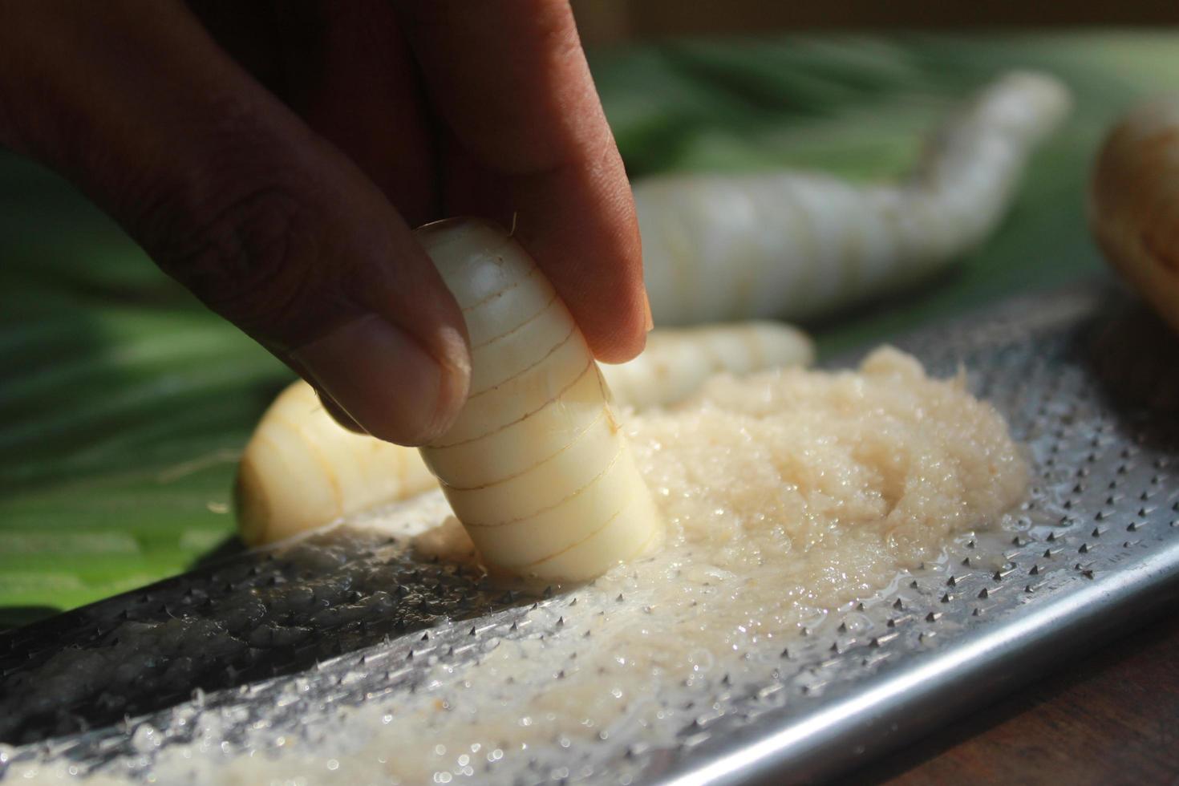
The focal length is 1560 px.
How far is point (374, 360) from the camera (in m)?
0.147
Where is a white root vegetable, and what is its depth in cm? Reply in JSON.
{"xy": [381, 474], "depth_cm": 20.4}
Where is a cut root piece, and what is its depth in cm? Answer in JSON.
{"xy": [532, 424], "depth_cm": 16.2}
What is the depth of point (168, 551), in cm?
21.5
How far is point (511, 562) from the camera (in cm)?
17.1
